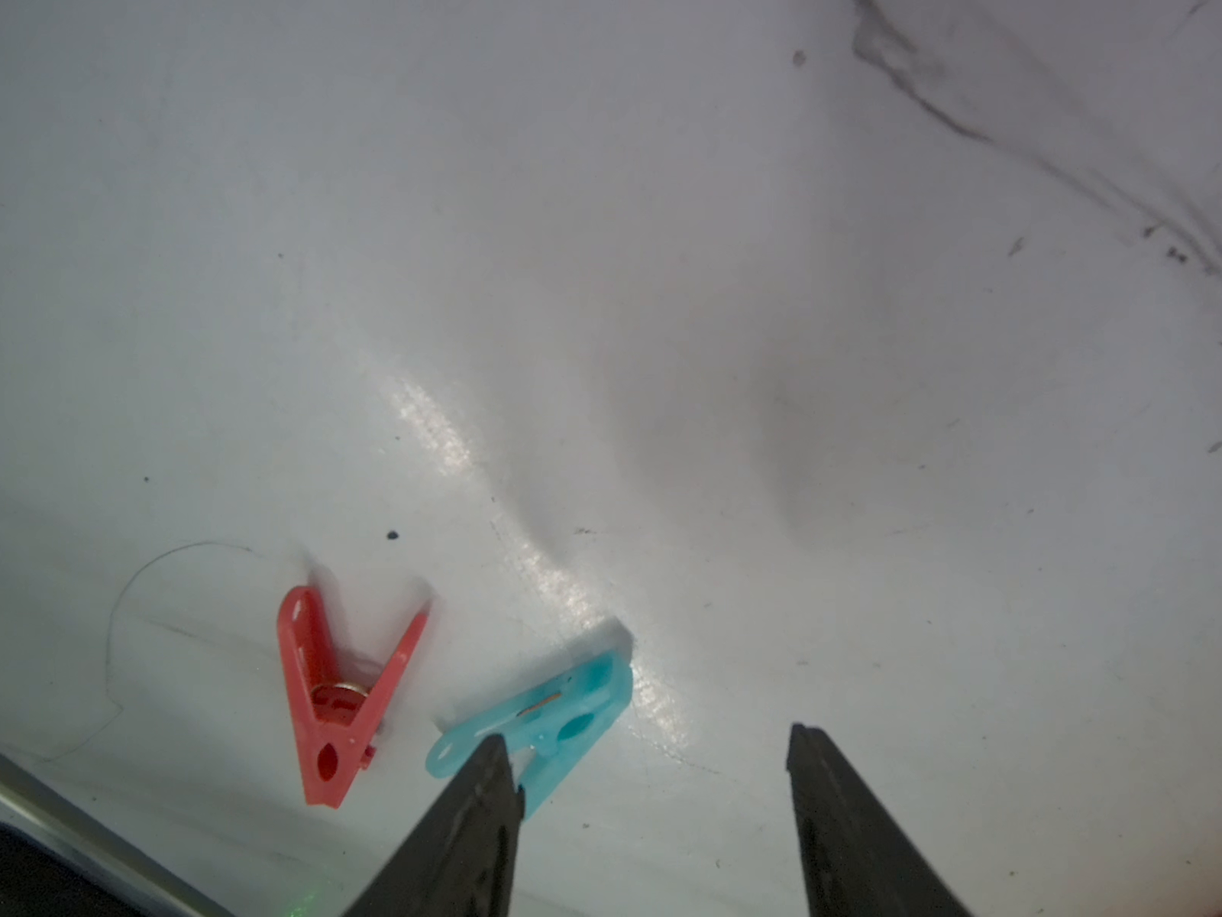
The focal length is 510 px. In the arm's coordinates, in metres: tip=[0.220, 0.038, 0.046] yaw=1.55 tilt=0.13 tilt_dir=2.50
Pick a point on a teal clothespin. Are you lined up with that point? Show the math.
Teal clothespin: pixel (557, 717)
Spot straight below the gripper: (621, 615)
Gap right in the image ~ -0.017 m
Gap up in the image ~ -0.026 m
Image right, in the arm's axes = (cos(yaw), sin(yaw)) = (cos(1.55), sin(1.55)) = (0.021, 1.000)
Image up, in the arm's axes = (-sin(yaw), cos(yaw)) = (-1.000, 0.021)
Move = gap right * image right + gap up * image up = -0.017 * (0.021, 1.000) + (-0.026) * (-1.000, 0.021) = (0.026, -0.018) m
Goal = tip + move = (0.220, 0.038) + (0.026, -0.018) = (0.246, 0.020) m
Distance to move = sqrt(0.026**2 + (-0.018)**2) = 0.032 m
Lined up (within 0.02 m)? 0.032 >= 0.02, so no
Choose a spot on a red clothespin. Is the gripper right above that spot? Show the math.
Red clothespin: pixel (337, 711)
Spot straight below the gripper: (621, 615)
Gap right in the image ~ -0.071 m
Gap up in the image ~ -0.018 m
Image right, in the arm's axes = (cos(yaw), sin(yaw)) = (cos(1.55), sin(1.55)) = (0.021, 1.000)
Image up, in the arm's axes = (-sin(yaw), cos(yaw)) = (-1.000, 0.021)
Move = gap right * image right + gap up * image up = -0.071 * (0.021, 1.000) + (-0.018) * (-1.000, 0.021) = (0.017, -0.071) m
Goal = tip + move = (0.220, 0.038) + (0.017, -0.071) = (0.237, -0.033) m
Distance to move = sqrt(0.017**2 + (-0.071)**2) = 0.073 m
Lined up (within 0.02 m)? 0.073 >= 0.02, so no
